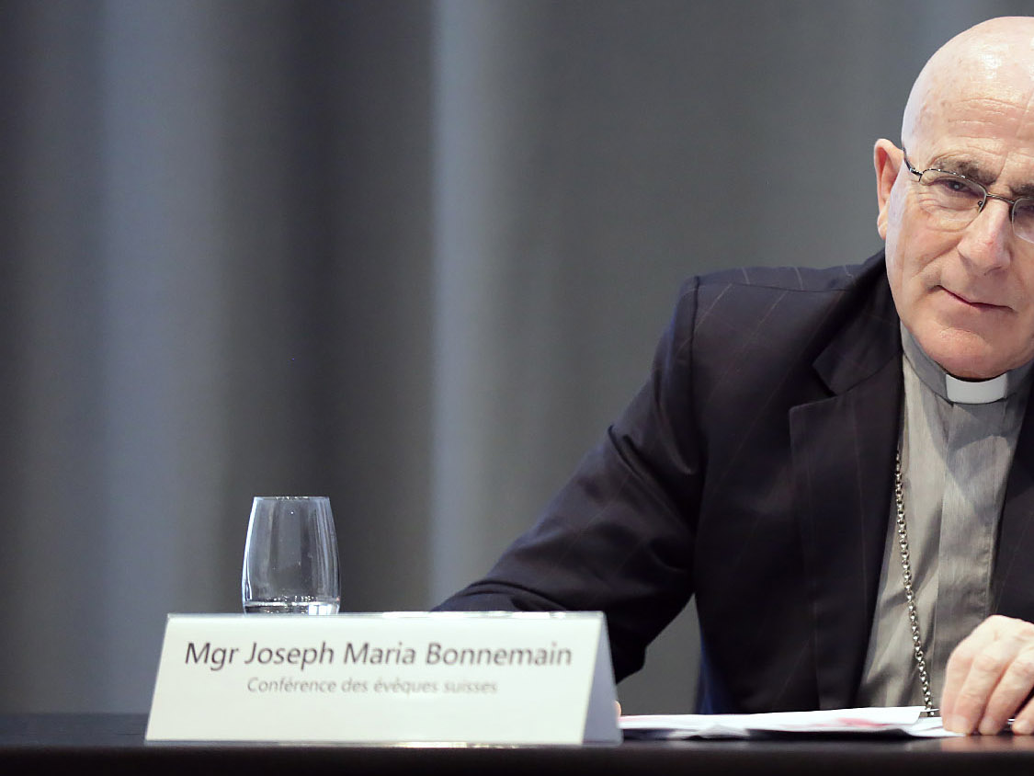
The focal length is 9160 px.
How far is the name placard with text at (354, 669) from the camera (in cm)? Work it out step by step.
Edges: (154, 681), (612, 681)
Actual size ≈ 29.9 cm
Size in the image = 612 − 154 = 458 px
Distance from the camera = focal length × actual size ÷ size in the image = 9160 × 29.9 ÷ 458 = 598.0 cm
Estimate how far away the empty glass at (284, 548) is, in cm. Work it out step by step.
Edges: (290, 496), (290, 613)
Actual size ≈ 8.0 cm
Size in the image = 613 − 496 = 117 px
Distance from the camera = focal length × actual size ÷ size in the image = 9160 × 8.0 ÷ 117 = 626.3 cm
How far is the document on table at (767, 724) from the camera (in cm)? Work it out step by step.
Edges: (621, 731), (941, 722)
Actual size ≈ 21.1 cm
Size in the image = √((941 − 621)² + (731 − 722)²) = 320 px
Distance from the camera = focal length × actual size ÷ size in the image = 9160 × 21.1 ÷ 320 = 604.0 cm
